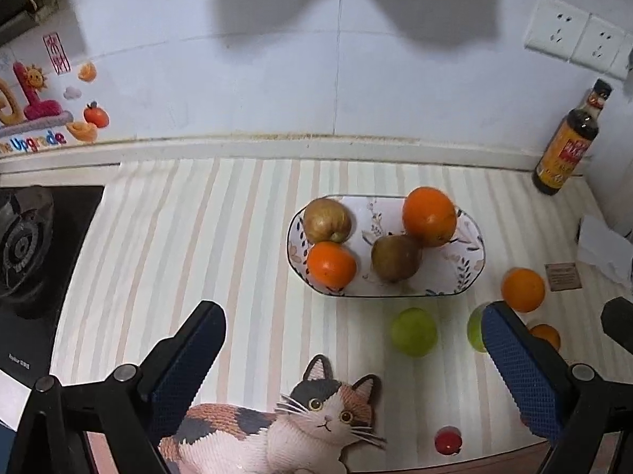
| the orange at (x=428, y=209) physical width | 7.2 centimeters |
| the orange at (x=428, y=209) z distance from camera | 41.5 centimeters |
